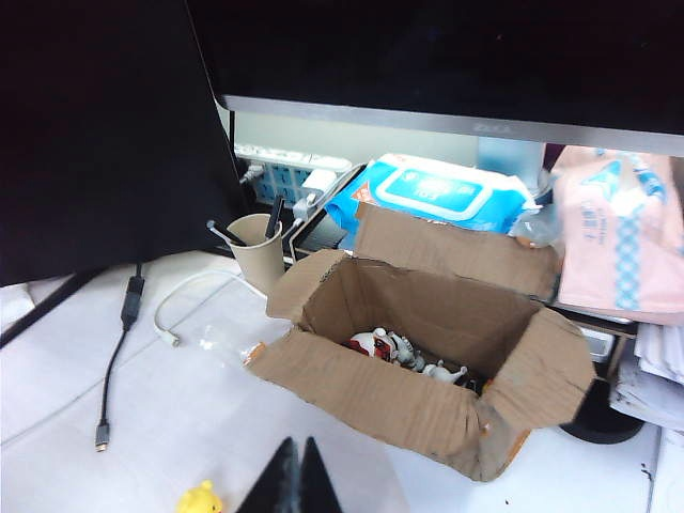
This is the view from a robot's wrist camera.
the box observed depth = 45 cm
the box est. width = 29 cm
